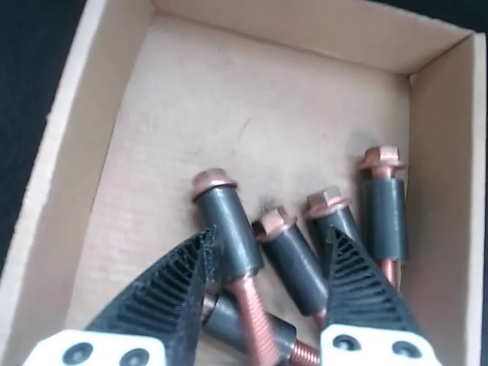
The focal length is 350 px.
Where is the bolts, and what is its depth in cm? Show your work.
Position in the image: (213, 181)
Opposite edges: (193, 188), (227, 176)
Size in the image = sqrt((227 - 193)^2 + (188 - 176)^2) = 36 px
True size: about 1.6 cm
Distance = focal length * true size / size in the image = 350 * 1.6 / 36 = 15.6 cm
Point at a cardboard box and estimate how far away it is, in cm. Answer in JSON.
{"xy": [229, 91], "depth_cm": 18.4}
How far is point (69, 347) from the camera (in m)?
0.07
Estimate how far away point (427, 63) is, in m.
0.18
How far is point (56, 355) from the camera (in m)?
0.07
